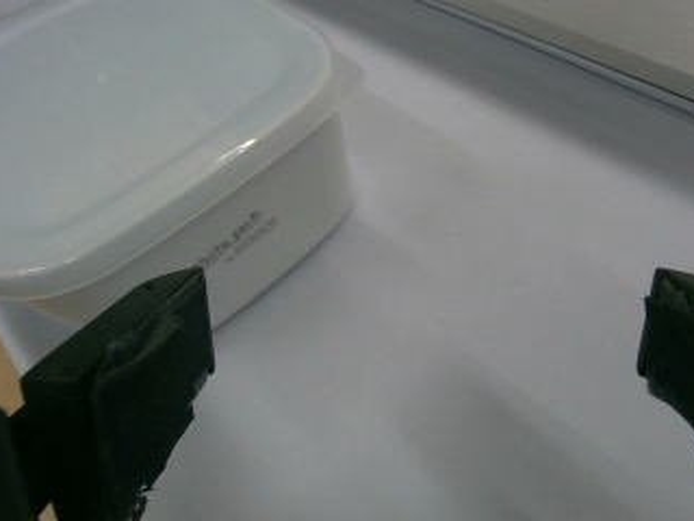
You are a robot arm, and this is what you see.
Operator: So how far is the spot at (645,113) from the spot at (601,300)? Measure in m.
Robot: Approx. 0.093 metres.
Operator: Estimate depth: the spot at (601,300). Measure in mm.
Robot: Approx. 147 millimetres.
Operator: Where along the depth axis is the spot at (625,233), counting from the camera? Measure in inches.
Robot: Approx. 6.2 inches.
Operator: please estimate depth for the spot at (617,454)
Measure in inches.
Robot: Approx. 4.8 inches.
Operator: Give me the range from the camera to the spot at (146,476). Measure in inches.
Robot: Approx. 2.8 inches.
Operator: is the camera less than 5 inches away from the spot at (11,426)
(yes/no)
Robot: Yes.
